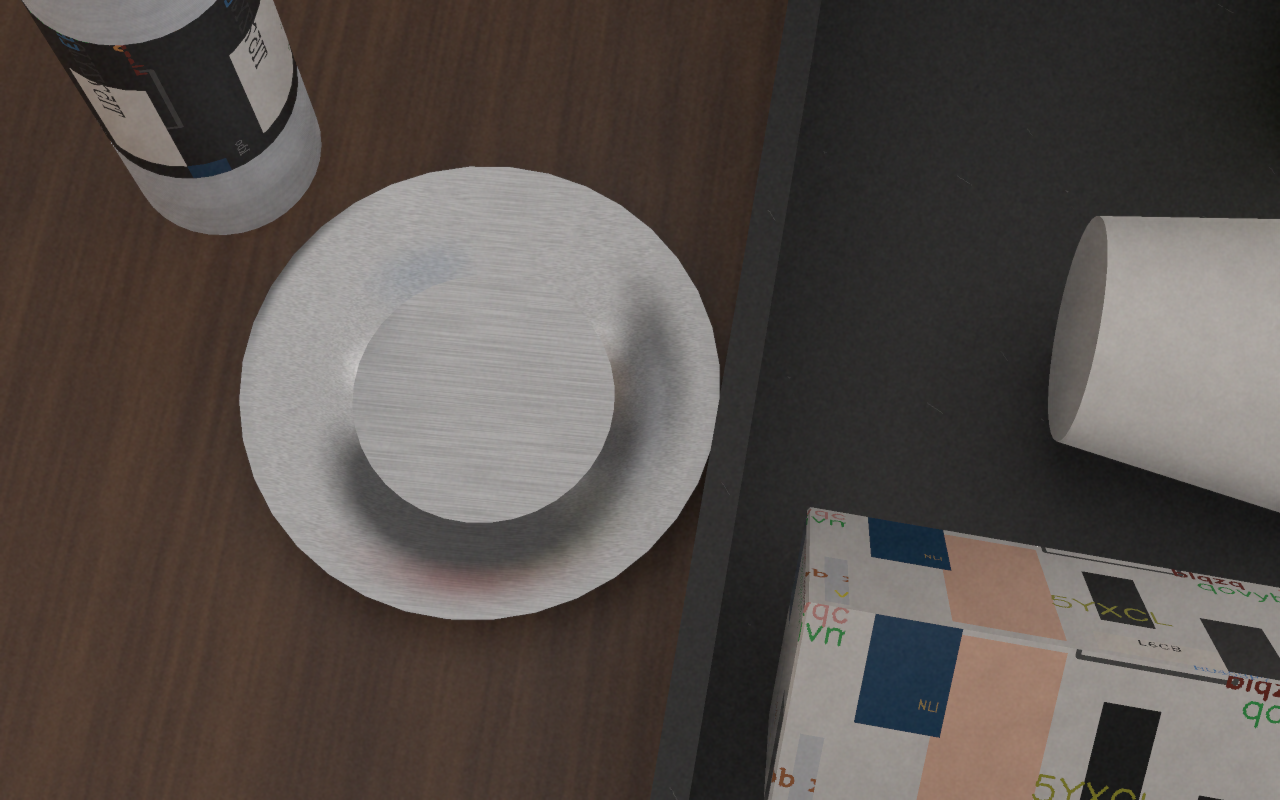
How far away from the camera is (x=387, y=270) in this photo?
0.52 meters

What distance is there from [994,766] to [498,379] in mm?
192

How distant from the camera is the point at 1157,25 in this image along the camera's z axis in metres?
0.56

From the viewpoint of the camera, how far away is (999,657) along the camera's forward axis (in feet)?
1.32

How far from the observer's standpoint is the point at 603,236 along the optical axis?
52.3cm

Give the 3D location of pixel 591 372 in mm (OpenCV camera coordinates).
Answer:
(-15, -8, 518)

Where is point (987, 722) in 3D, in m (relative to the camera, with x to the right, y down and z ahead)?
(0.083, 0.077, 0.406)

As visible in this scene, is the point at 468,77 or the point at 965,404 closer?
the point at 965,404

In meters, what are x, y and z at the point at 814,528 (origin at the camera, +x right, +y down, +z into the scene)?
(0.046, 0.034, 0.452)

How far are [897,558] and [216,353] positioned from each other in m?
0.22

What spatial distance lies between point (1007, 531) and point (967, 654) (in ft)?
0.35

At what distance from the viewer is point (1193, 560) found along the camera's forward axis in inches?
19.71

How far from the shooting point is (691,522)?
507 mm

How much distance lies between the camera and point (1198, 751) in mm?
403

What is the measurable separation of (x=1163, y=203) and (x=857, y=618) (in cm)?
21.0

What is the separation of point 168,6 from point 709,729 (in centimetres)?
24.3

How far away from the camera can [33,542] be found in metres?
0.51

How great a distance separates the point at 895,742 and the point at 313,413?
20.2cm

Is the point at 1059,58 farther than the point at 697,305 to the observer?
Yes

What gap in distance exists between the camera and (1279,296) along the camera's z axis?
1.436 ft

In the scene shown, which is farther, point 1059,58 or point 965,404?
point 1059,58
